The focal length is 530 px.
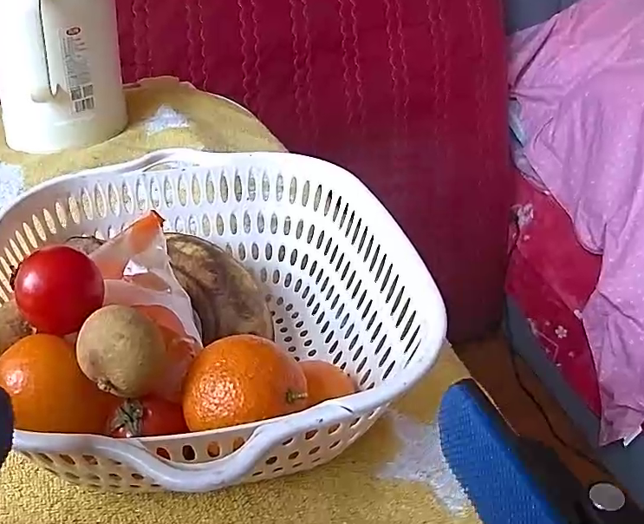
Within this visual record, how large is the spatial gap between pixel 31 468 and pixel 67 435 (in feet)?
0.283

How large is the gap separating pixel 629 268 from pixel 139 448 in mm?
973

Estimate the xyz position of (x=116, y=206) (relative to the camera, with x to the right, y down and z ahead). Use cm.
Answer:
(-10.0, -2.7, 24.7)

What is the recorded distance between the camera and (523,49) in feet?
4.118

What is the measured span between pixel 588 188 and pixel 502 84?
12.13 inches

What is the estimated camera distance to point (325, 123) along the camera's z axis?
103.8 cm

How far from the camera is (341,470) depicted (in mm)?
198

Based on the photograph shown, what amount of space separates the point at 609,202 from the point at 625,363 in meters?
0.308

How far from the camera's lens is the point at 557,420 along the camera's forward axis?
1076 mm

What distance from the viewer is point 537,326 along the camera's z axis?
45.44 inches

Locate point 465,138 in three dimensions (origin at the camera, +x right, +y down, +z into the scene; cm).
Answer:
(32.8, -26.8, 114.2)

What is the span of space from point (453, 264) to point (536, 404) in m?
0.386

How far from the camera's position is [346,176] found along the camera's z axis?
24.3 centimetres

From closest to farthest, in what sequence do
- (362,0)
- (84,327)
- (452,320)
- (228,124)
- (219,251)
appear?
(84,327)
(219,251)
(228,124)
(362,0)
(452,320)

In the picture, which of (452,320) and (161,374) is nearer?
(161,374)

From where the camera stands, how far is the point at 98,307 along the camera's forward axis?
0.528 feet

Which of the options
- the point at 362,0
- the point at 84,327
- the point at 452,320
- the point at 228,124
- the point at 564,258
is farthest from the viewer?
the point at 452,320

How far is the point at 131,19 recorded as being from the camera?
0.868 m

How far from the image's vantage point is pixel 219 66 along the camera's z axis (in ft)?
3.103

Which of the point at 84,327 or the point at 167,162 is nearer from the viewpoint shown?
the point at 84,327

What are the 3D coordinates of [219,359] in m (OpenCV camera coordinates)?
(-0.029, 0.028, 0.151)

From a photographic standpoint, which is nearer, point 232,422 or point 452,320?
point 232,422

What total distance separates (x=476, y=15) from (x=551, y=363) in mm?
775
